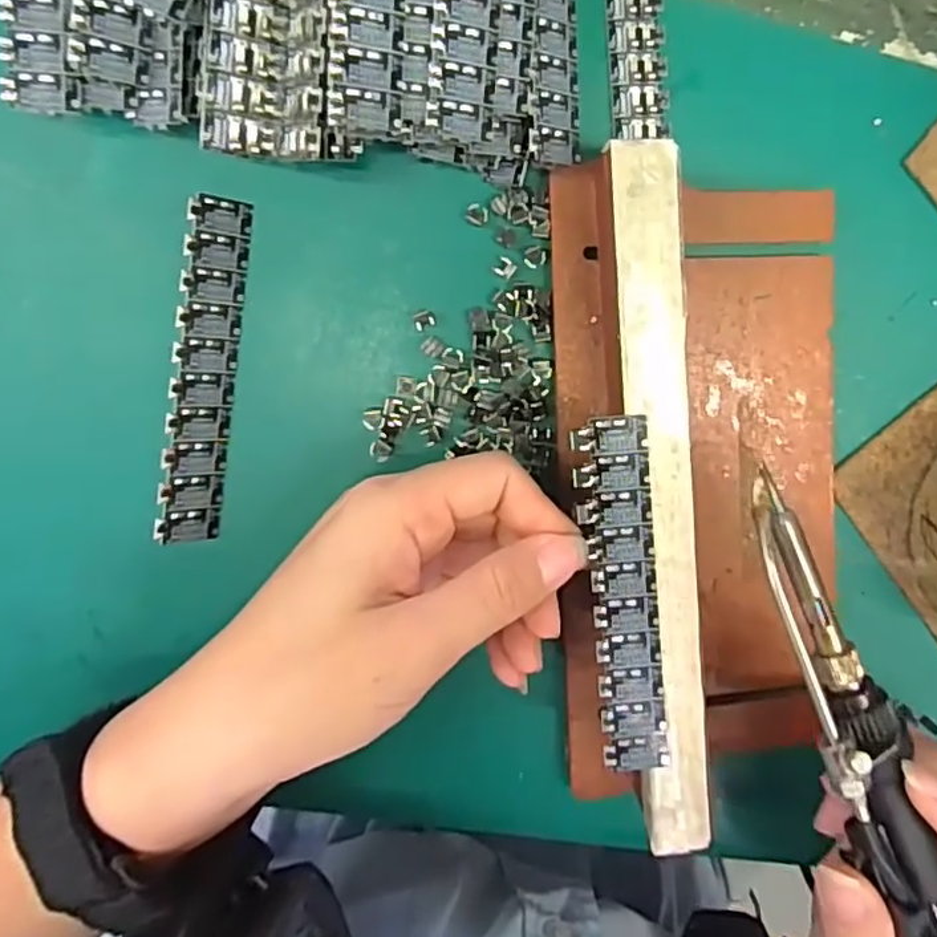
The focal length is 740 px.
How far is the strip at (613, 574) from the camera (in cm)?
22.6
